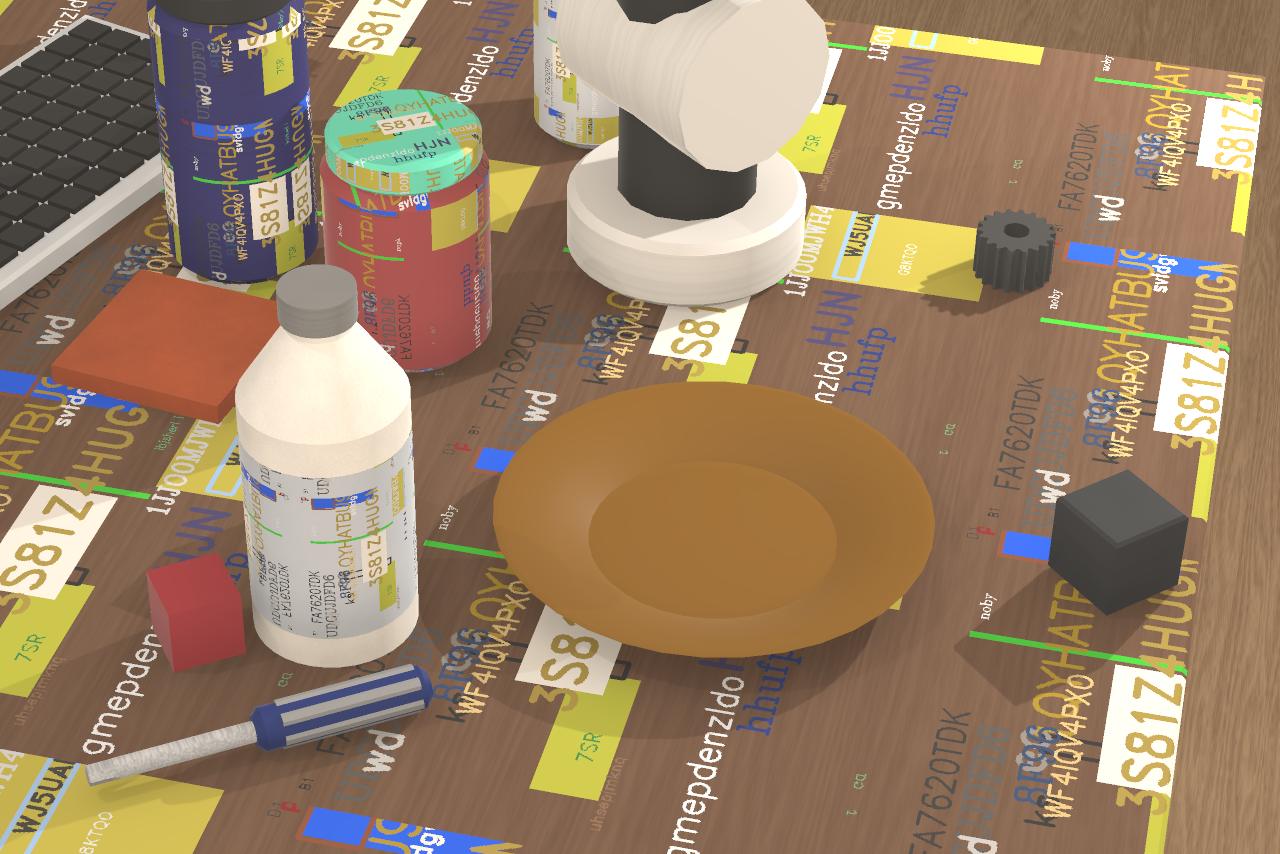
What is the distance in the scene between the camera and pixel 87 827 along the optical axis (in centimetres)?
107.1

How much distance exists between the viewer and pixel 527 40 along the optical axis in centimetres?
154.7

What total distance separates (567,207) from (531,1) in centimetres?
24.9

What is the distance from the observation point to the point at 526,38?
154.9 cm

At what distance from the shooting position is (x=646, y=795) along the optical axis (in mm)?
1090

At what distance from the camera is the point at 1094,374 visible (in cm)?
131.2

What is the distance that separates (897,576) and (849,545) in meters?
0.037

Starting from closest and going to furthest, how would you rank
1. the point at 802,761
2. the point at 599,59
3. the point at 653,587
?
the point at 802,761, the point at 653,587, the point at 599,59

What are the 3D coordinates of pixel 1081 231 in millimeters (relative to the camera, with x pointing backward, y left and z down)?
(-1406, -215, -95)

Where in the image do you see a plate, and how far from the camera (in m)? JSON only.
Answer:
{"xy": [713, 519], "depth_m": 1.217}

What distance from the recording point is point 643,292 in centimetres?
134.4

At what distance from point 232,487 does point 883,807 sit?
0.326 meters

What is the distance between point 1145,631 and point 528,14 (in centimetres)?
56.9

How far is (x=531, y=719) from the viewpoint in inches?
44.18

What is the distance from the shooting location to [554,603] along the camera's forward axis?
1.150 m

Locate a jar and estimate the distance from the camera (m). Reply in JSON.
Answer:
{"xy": [411, 222], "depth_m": 1.249}

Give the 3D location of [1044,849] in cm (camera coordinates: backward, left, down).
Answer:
(-107.1, -15.0, 15.6)

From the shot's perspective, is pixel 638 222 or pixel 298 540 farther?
pixel 638 222

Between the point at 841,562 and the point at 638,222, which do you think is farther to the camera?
the point at 638,222
